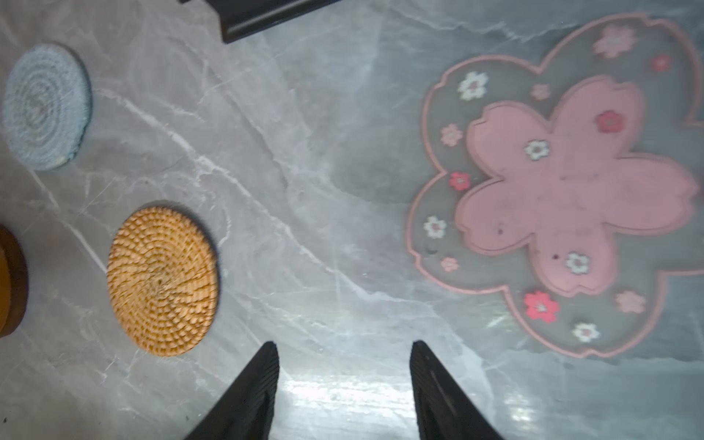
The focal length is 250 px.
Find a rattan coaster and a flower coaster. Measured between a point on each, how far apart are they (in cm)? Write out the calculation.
Rattan coaster: at (162, 272), depth ≈ 18.9 cm
Flower coaster: at (556, 216), depth ≈ 12.7 cm
Gap in the image plane ≈ 25.1 cm
Depth gap = 18.9 − 12.7 = 6.2 cm
Distance = √(gap in the image plane² + depth gap²) = √(25.1² + 6.2²) = 25.9 cm
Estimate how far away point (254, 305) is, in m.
0.174
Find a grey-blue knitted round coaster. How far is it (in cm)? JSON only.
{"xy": [50, 139], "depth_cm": 21.8}
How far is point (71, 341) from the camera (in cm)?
22.3
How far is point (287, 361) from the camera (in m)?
0.168
